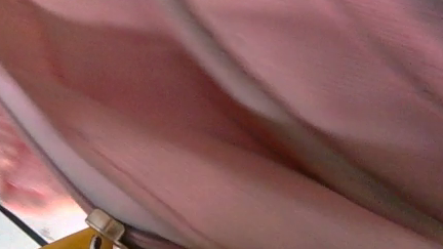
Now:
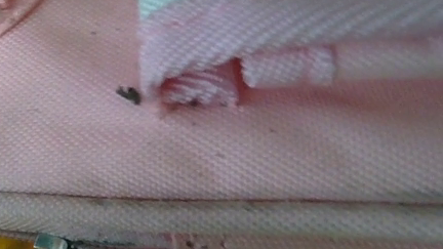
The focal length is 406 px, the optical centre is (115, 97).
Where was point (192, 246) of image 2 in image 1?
moved
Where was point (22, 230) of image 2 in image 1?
moved
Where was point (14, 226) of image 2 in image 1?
moved
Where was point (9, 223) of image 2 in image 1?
moved
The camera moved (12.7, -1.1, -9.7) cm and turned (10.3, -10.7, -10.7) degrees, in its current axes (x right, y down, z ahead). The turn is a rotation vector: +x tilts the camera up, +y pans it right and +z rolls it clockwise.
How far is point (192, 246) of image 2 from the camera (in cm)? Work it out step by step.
Same point in image 1: it moved, so can't triangulate
Depth ~ 6.8 cm
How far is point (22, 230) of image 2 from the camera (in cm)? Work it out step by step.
Same point in image 1: it moved, so can't triangulate
Depth ~ 7.5 cm
